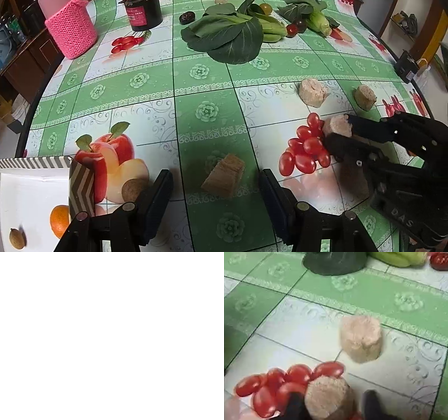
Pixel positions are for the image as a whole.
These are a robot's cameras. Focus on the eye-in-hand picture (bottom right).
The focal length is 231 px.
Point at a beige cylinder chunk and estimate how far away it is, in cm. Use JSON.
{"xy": [327, 400], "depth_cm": 11.2}
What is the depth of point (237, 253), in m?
0.248
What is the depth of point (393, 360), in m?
0.145
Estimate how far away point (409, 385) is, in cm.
13.3
